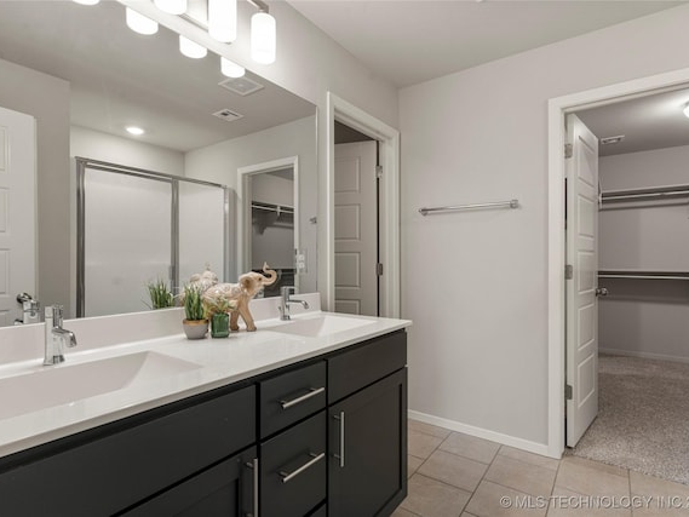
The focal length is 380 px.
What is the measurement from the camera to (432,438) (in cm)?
246

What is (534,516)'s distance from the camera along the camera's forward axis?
1718mm

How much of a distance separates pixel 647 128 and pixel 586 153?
1760 millimetres

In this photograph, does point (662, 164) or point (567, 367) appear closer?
point (567, 367)

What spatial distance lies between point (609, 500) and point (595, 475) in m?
0.22

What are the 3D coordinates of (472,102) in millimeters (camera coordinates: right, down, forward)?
(843, -1030, 2521)

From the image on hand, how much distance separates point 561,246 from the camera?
2.23 m

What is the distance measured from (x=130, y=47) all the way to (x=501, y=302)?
2305 mm

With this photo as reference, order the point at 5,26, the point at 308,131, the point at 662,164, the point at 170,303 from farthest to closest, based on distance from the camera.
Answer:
the point at 662,164 → the point at 308,131 → the point at 170,303 → the point at 5,26

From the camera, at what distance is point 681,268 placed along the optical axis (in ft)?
13.5

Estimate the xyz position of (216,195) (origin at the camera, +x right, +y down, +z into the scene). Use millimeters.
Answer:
(-553, -270, 1609)

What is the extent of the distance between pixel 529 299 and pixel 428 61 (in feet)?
5.32

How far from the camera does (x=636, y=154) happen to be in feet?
14.4

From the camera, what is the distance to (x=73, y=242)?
116cm

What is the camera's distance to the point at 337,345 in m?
1.26

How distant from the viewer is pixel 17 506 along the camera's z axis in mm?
577

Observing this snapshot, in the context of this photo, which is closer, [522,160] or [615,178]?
[522,160]

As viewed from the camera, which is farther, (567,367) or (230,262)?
(567,367)

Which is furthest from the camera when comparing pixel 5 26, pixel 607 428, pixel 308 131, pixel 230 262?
pixel 607 428

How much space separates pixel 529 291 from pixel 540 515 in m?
1.16

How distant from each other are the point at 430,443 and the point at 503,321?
2.94ft

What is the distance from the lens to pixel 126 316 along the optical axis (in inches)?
49.8

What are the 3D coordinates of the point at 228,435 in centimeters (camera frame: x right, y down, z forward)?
(-28, 43, 90)
